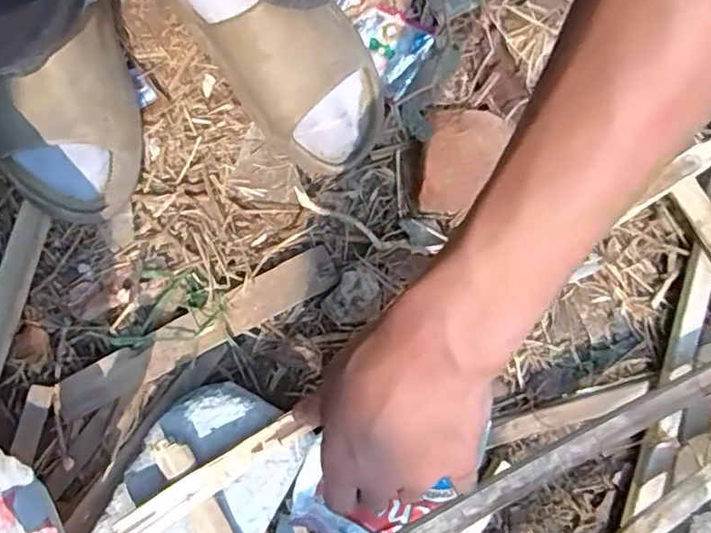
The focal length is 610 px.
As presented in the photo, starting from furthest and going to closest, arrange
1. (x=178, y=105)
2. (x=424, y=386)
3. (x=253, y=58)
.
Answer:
(x=178, y=105)
(x=253, y=58)
(x=424, y=386)

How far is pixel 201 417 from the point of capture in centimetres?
40.9

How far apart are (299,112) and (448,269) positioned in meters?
0.258

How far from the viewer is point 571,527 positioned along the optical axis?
18.62 inches

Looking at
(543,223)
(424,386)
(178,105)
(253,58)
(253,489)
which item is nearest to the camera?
(543,223)

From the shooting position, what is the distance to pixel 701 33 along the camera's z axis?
19.7 centimetres

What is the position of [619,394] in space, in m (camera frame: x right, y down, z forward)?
(0.204, 0.099, 0.482)

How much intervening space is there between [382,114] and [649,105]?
0.314m

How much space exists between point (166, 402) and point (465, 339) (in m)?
0.289

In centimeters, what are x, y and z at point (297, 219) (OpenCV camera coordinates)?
(-4.9, -3.9, 50.2)

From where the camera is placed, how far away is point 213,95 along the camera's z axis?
514 mm

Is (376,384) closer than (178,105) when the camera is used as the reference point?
Yes

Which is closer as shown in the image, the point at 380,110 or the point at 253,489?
the point at 253,489

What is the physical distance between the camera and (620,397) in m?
0.481

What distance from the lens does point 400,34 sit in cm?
51.5

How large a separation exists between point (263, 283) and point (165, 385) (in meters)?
0.110

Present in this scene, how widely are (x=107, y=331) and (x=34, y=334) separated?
5.8cm

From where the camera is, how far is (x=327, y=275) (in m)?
0.484

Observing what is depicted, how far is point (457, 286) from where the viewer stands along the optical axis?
0.841ft

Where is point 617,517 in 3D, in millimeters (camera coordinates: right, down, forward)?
(197, 190, 472)

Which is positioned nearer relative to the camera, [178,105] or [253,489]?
[253,489]

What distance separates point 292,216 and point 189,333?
0.417 ft

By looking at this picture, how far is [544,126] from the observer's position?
23.1cm
